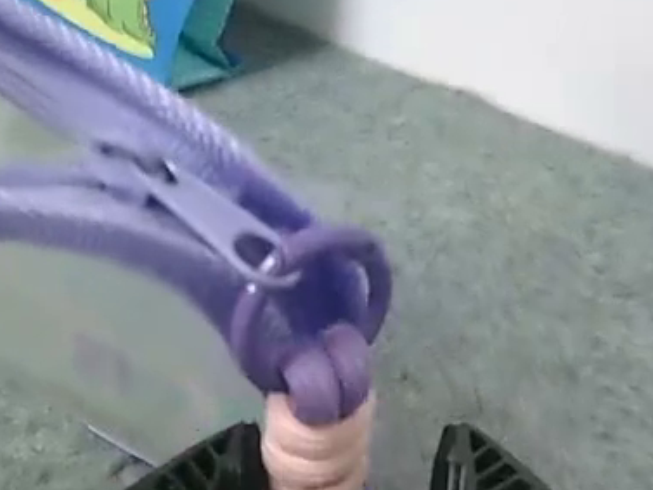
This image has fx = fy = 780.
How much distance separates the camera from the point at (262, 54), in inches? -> 21.3
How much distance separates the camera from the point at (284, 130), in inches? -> 18.3
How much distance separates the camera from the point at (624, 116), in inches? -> 17.5
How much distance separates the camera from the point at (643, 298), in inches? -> 14.0
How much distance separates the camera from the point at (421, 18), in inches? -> 19.9
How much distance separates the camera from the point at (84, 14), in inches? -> 20.2
